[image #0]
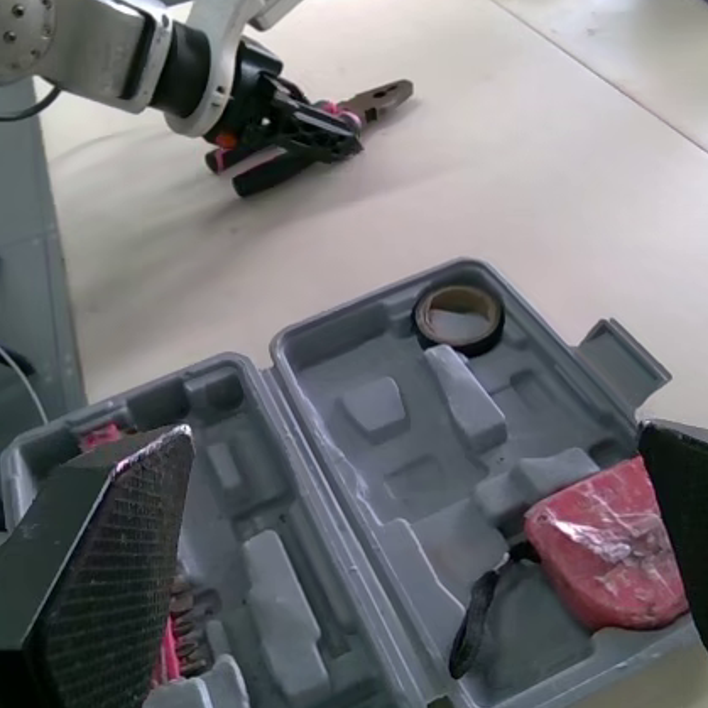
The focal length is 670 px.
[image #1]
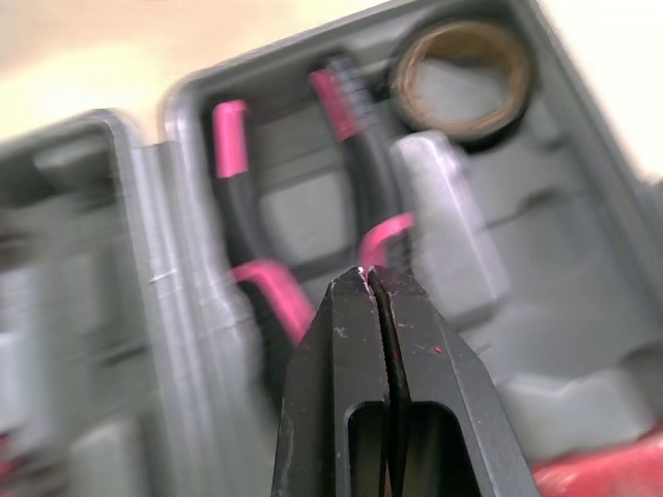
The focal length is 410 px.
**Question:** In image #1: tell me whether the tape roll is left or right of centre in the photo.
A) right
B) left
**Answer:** A

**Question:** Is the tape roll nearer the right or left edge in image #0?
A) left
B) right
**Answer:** B

